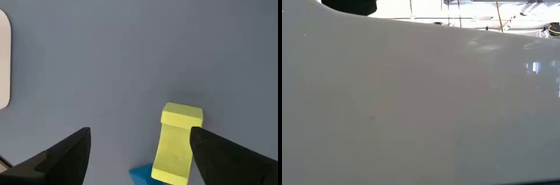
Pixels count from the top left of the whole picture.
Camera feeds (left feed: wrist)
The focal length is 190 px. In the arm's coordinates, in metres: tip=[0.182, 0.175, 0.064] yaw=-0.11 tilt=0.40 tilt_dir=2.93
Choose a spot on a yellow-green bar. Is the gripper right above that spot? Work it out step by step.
Yellow-green bar: at (177, 144)
Spot straight below the gripper: (164, 98)
Error right in the image ≈ 0.018 m
Error up in the image ≈ -0.032 m
Image right, in the arm's axes = (cos(yaw), sin(yaw)) = (cos(-0.11), sin(-0.11)) = (0.994, -0.110)
Image up, in the arm's axes = (-sin(yaw), cos(yaw)) = (0.110, 0.994)
Move = error right * image right + error up * image up = 0.018 * (0.994, -0.110) + (-0.032) * (0.110, 0.994) = (0.014, -0.034) m
Goal = tip + move = (0.182, 0.175) + (0.014, -0.034) = (0.196, 0.141) m
Length of the move = sqrt(0.014^2 + (-0.034)^2) = 0.037 m
Lined up (within 0.02 m)? 0.037 >= 0.02, so no
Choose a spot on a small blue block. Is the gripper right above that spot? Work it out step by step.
Small blue block: at (145, 180)
Spot straight below the gripper: (164, 98)
Error right in the image ≈ -0.006 m
Error up in the image ≈ -0.071 m
Image right, in the arm's axes = (cos(yaw), sin(yaw)) = (cos(-0.11), sin(-0.11)) = (0.994, -0.110)
Image up, in the arm's axes = (-sin(yaw), cos(yaw)) = (0.110, 0.994)
Move = error right * image right + error up * image up = -0.006 * (0.994, -0.110) + (-0.071) * (0.110, 0.994) = (-0.014, -0.070) m
Goal = tip + move = (0.182, 0.175) + (-0.014, -0.070) = (0.168, 0.105) m
Length of the move = sqrt((-0.014)^2 + (-0.070)^2) = 0.071 m
Lined up (within 0.02 m)? 0.071 >= 0.02, so no
